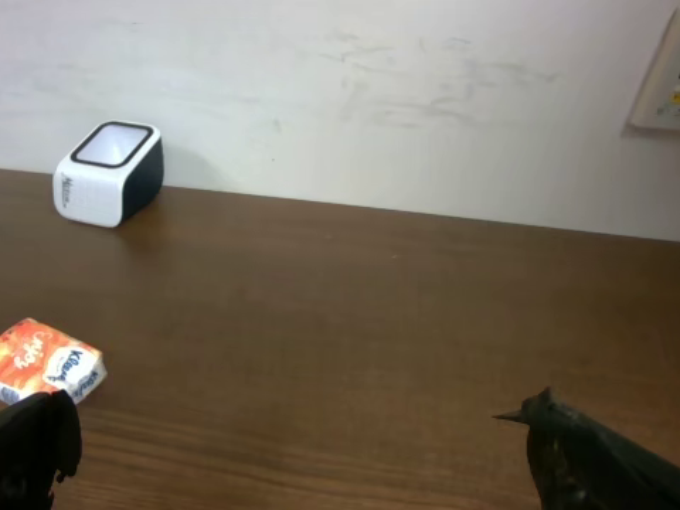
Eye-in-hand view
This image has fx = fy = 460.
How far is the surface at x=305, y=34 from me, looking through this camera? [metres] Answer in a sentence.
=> Measured from the camera, the surface at x=305, y=34 is 0.527 metres away.
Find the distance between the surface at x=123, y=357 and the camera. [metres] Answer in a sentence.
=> The surface at x=123, y=357 appears at a camera distance of 0.330 metres.
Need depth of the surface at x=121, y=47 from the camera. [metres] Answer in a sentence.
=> The camera's distance to the surface at x=121, y=47 comes out to 0.532 metres.
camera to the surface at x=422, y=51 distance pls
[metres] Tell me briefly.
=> The surface at x=422, y=51 sits 0.535 metres from the camera.
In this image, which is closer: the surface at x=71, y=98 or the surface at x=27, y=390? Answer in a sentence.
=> For the surface at x=71, y=98 versus the surface at x=27, y=390, closer to the camera is the surface at x=27, y=390.
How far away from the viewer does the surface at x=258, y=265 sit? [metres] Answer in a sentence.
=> From where the picture was taken, the surface at x=258, y=265 is about 0.468 metres away.
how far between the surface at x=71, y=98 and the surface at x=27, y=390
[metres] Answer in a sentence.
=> The surface at x=27, y=390 lies at a distance from the surface at x=71, y=98 of about 0.442 metres.
